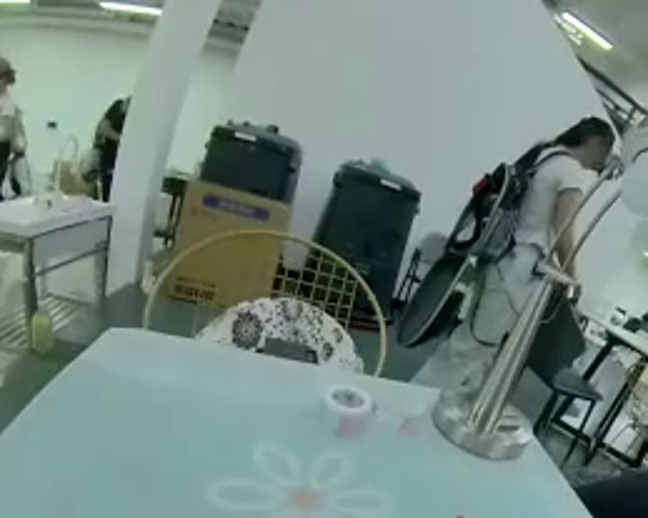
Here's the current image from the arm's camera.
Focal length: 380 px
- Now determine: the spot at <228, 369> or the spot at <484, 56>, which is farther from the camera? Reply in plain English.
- The spot at <484, 56> lies farther out.
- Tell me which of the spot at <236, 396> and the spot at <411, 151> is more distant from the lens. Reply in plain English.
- the spot at <411, 151>
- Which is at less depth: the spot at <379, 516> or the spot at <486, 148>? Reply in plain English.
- The spot at <379, 516> is in front.
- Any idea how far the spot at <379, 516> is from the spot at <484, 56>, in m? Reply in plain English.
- It comes to 3.39 m.
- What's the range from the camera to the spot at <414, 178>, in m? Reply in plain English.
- I'd estimate 3.04 m.
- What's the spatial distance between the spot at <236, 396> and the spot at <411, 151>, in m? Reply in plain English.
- 2.87 m or so.
